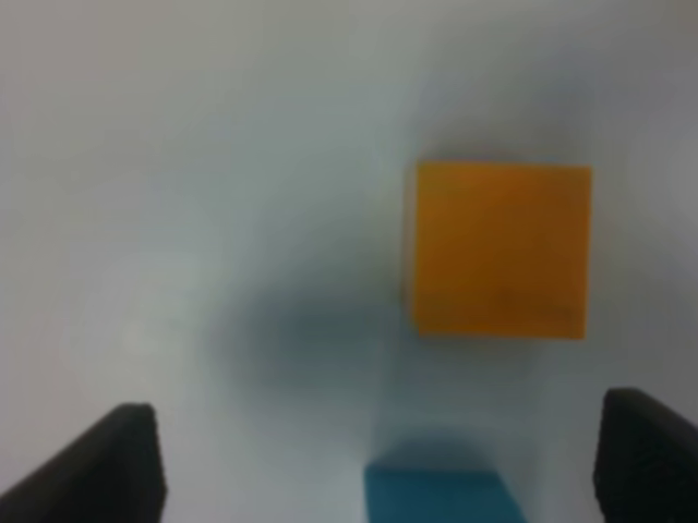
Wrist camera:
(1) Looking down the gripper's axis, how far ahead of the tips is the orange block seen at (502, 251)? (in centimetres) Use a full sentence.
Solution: The forward distance from the fingertips along the approach axis to the orange block seen at (502, 251) is 4.2cm.
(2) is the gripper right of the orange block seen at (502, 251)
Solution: Nope
